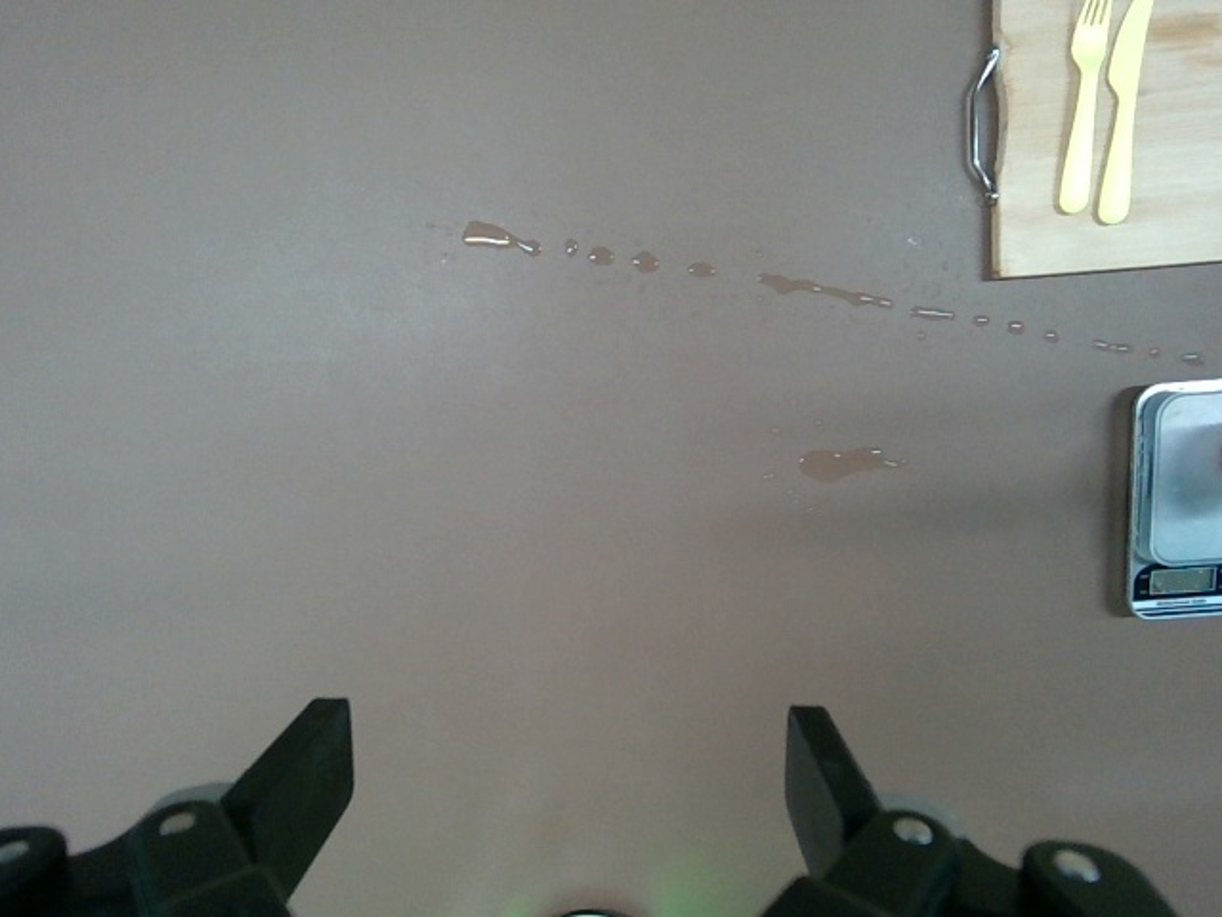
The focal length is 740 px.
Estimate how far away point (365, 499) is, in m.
0.644
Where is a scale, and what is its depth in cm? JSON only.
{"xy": [1173, 581], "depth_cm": 62.4}
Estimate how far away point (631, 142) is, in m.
0.590
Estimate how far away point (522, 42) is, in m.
0.578
